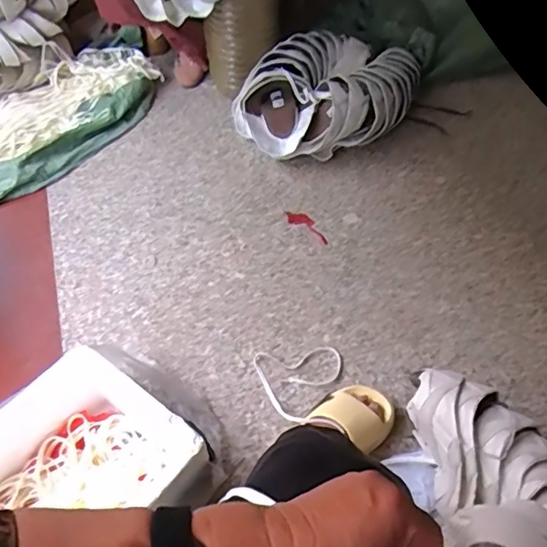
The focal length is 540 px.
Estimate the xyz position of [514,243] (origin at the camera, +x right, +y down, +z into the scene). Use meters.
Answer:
(0.497, -0.063, 1.111)

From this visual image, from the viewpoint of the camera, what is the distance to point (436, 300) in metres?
1.03

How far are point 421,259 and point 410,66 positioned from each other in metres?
0.55

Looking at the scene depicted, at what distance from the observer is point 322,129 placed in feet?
4.03

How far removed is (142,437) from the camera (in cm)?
80.7

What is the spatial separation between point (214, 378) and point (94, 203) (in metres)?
0.54

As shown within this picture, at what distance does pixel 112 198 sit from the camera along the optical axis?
4.037ft

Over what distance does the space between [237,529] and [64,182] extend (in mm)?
1138

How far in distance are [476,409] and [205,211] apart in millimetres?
698

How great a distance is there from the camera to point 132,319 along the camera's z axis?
3.349ft

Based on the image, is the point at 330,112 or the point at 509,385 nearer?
the point at 509,385

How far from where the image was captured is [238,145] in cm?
130.7

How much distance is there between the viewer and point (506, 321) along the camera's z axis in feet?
3.25

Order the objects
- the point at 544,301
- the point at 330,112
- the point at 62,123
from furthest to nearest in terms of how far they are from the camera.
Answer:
the point at 62,123 → the point at 330,112 → the point at 544,301

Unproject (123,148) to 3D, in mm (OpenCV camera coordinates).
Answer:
(-370, -310, 1332)

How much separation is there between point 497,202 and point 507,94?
456 mm

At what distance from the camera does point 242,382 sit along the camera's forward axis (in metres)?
0.93

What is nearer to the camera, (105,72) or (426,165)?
(426,165)

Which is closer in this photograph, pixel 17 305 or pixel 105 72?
pixel 17 305

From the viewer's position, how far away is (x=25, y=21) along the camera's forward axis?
130.5cm

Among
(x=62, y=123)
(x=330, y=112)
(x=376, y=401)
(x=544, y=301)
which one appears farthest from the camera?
(x=62, y=123)

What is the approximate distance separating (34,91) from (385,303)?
42.25 inches

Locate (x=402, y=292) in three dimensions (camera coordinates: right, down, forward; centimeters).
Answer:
(24.9, 3.7, 104.0)
